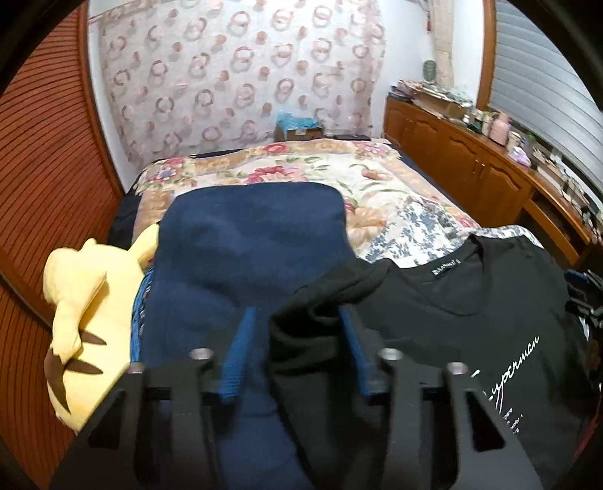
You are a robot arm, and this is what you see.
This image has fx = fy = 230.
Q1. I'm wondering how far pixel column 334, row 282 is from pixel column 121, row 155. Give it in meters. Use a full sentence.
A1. Taking depth into account, pixel column 121, row 155 and pixel column 334, row 282 are 2.026 m apart.

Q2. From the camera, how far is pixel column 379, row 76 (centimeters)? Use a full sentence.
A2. The camera sees pixel column 379, row 76 at a depth of 137.0 cm.

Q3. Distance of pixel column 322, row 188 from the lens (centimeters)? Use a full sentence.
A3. The depth of pixel column 322, row 188 is 17.9 cm.

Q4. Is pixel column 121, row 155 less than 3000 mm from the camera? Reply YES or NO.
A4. YES

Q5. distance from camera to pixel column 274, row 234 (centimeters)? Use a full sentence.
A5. Relative to the camera, pixel column 274, row 234 sits at a depth of 15.5 cm.

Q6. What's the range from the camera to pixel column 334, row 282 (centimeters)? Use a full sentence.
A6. Seen from the camera, pixel column 334, row 282 lies at a depth of 11.7 cm.

